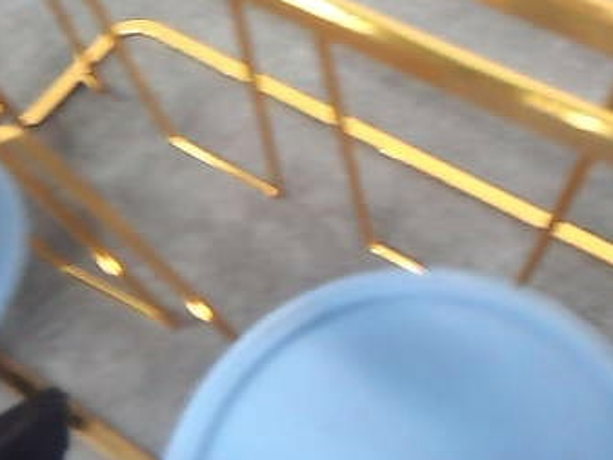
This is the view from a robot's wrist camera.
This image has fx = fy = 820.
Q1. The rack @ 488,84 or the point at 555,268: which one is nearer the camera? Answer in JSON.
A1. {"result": "rack @ 488,84"}

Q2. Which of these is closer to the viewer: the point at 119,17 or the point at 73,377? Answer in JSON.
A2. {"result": "point at 73,377"}

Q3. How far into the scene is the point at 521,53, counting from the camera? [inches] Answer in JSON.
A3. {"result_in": 10.9}

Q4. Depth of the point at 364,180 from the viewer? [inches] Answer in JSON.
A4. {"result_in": 10.3}

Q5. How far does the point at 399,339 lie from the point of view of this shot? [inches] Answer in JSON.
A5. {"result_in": 3.4}

